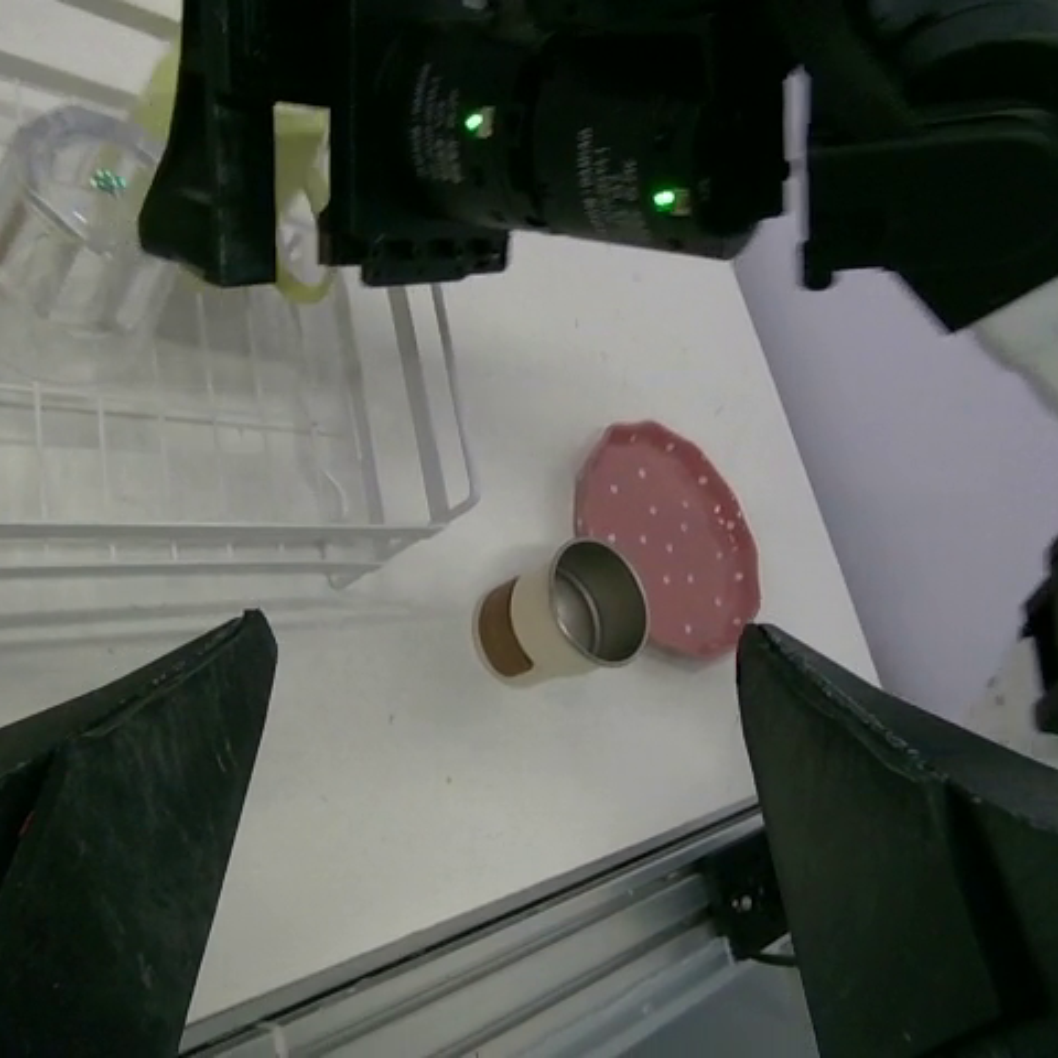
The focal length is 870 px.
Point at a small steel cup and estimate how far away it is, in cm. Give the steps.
Location: (591, 622)
Opposite edges: (475, 628), (641, 594)
Span in the image = sqrt((641 - 475)**2 + (628 - 594)**2) = 169 px
True span ~ 10.3 cm
Distance from the camera = focal length * true span / span in the image = 870 * 10.3 / 169 = 53.0 cm
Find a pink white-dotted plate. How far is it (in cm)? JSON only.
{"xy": [651, 497], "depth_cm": 68.5}
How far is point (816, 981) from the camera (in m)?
0.108
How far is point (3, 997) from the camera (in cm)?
7.6
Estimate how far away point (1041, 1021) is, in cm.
6.4
